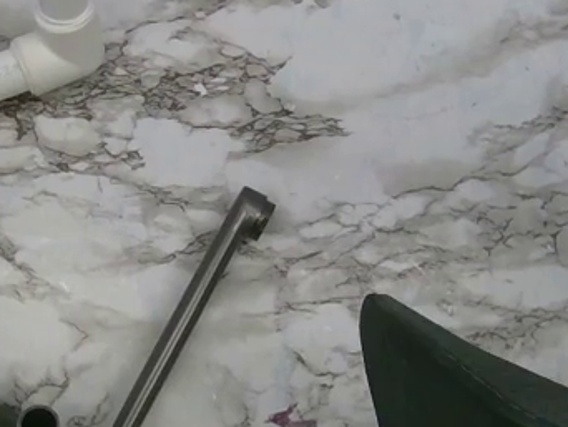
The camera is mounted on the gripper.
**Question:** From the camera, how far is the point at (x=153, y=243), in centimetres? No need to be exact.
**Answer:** 37

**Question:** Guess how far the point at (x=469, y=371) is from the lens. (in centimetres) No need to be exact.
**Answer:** 10

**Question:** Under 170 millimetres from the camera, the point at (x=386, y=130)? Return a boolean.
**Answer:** False

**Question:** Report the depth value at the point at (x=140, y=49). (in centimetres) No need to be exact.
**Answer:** 39

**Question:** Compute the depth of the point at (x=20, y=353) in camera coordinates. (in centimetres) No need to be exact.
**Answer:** 35

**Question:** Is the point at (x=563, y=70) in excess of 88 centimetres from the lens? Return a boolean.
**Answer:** False

